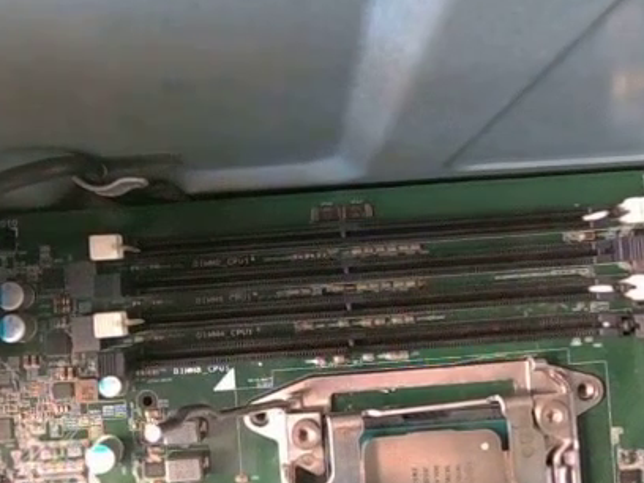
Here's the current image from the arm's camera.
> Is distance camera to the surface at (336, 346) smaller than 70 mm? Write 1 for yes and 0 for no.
0
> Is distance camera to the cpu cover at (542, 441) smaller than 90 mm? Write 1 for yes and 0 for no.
0
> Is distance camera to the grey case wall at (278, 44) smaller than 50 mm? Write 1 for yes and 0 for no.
0
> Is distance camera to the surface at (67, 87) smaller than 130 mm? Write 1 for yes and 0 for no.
1
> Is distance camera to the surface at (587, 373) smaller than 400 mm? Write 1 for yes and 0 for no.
1
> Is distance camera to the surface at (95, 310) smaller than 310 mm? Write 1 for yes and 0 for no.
1
